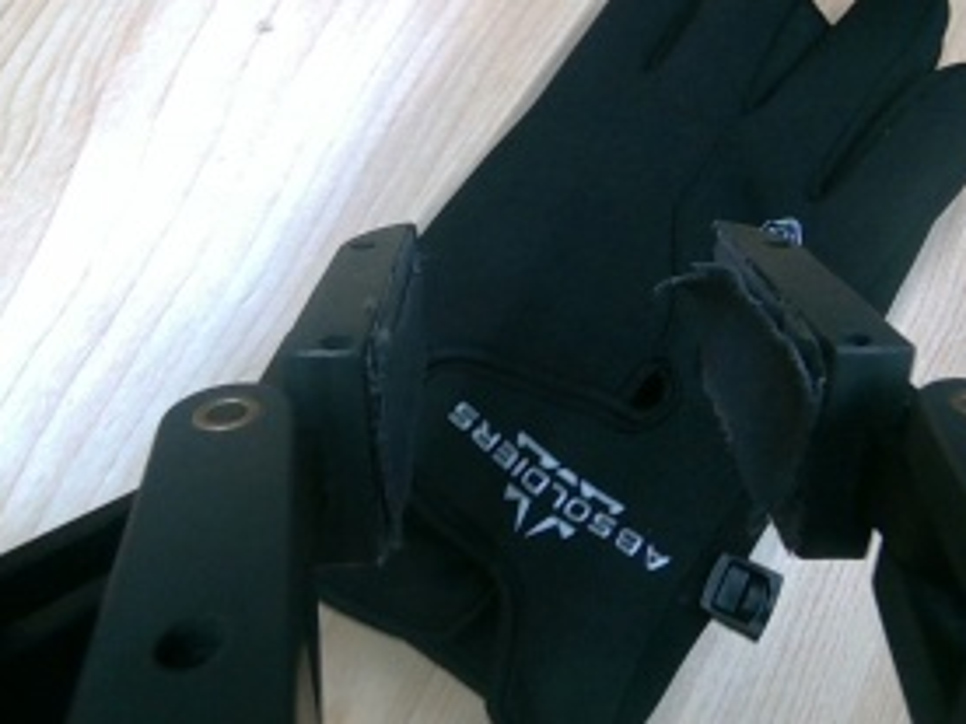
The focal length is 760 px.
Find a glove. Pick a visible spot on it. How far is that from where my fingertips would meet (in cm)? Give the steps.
Where the fingertips would meet: pixel (548, 271), depth ~ 10.8 cm
Glove: pixel (729, 110), depth ~ 19.6 cm
Forward = object depth - fingertip depth = 19.6 - 10.8 = 8.8 cm
Right of the fingertips ~ 5.1 cm
Down from the fingertips ~ -4.6 cm
Total distance = sqrt(forward**2 + right**2 + down**2) = sqrt(8.8**2 + 5.1**2 + (-4.6)**2) = 11.2 cm
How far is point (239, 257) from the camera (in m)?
0.188
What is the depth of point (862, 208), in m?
0.192
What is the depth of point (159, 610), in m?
0.053
